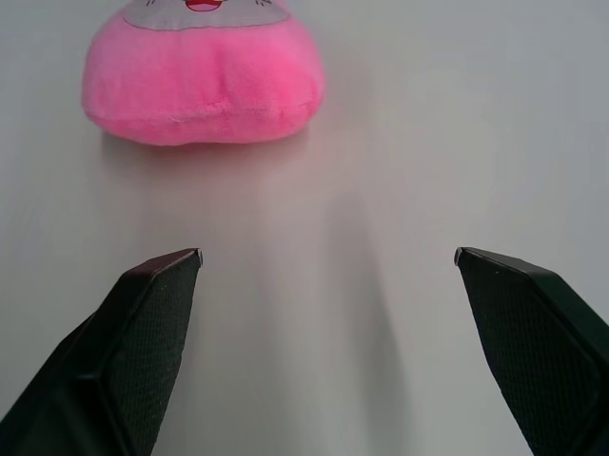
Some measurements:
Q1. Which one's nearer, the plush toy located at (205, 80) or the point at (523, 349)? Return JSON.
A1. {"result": "point at (523, 349)"}

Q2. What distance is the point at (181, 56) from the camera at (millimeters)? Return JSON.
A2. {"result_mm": 135}

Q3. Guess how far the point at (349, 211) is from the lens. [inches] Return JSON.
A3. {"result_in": 6.6}

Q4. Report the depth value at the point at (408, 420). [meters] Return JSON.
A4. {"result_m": 0.124}

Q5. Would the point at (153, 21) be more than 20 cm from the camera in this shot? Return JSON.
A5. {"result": false}

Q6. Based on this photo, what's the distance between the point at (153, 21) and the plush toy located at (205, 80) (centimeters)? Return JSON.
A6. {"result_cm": 3.0}

